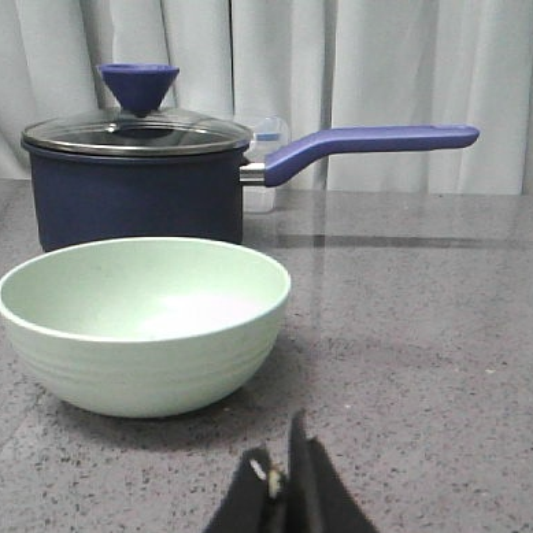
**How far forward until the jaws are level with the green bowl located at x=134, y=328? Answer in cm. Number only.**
24.9

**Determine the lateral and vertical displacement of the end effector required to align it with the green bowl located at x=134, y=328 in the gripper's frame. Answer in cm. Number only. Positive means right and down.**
[-8.1, 6.8]

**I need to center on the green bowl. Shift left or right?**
left

